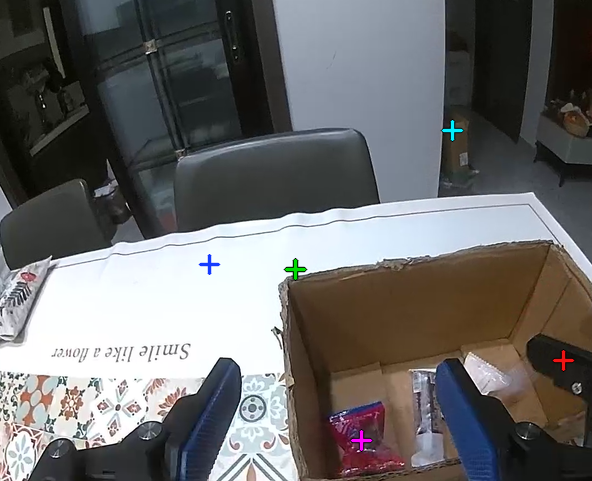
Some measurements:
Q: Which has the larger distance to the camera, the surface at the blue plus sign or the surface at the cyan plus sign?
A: the surface at the cyan plus sign
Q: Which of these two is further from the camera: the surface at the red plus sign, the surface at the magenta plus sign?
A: the surface at the magenta plus sign
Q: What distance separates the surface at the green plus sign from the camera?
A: 48.2 centimeters
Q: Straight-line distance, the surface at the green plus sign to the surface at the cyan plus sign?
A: 112.0 centimeters
